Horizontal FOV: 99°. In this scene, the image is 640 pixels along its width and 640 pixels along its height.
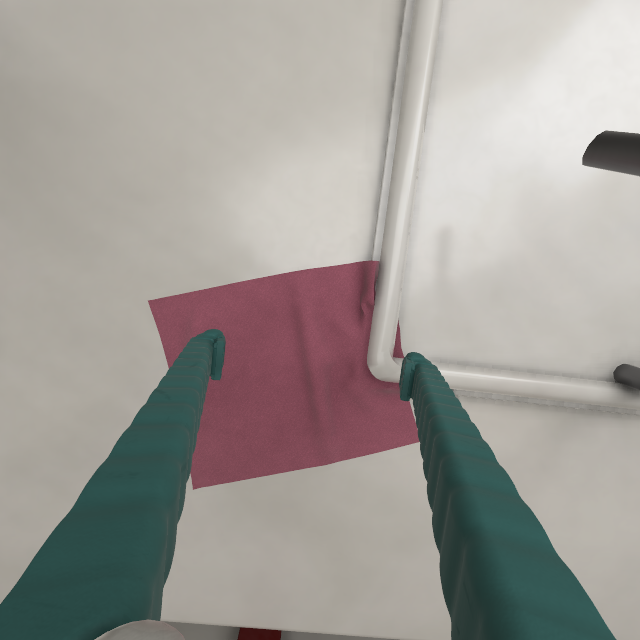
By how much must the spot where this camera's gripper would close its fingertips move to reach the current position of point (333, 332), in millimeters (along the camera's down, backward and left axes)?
(-28, -101, -27)

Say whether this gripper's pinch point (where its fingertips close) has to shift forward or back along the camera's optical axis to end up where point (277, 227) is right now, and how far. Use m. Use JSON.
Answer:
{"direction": "forward", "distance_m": 0.089}

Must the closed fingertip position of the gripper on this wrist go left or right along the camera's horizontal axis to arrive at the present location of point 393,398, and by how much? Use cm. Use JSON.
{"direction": "right", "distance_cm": 11.9}

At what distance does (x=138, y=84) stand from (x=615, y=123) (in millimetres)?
666

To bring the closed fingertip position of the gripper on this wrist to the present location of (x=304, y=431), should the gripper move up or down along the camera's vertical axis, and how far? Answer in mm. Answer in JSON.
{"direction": "down", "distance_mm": 124}

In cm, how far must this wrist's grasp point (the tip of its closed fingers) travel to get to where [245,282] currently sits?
17.0

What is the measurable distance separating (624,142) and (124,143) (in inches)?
21.70

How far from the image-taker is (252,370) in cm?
40.1

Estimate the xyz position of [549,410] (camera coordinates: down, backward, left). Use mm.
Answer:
(141, -419, -357)

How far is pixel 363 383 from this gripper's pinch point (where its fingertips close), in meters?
0.13

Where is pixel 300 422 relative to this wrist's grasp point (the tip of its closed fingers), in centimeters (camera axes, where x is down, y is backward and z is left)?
(11.0, -11.0, 2.3)

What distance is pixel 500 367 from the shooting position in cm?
40.2

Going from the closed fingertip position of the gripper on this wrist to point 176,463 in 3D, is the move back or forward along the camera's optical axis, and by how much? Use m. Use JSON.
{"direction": "back", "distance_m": 0.216}

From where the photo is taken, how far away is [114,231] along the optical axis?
383 millimetres

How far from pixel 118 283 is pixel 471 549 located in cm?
47.2

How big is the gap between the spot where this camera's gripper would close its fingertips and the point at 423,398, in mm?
142

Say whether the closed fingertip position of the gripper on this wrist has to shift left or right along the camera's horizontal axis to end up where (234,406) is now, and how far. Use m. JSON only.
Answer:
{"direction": "left", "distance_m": 0.121}

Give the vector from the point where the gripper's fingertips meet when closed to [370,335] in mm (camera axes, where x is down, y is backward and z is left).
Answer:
(-24, -89, -80)

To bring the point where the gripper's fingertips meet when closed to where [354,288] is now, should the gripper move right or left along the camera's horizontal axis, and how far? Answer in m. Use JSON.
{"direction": "right", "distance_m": 0.058}

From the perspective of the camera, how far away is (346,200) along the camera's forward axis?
0.39 metres
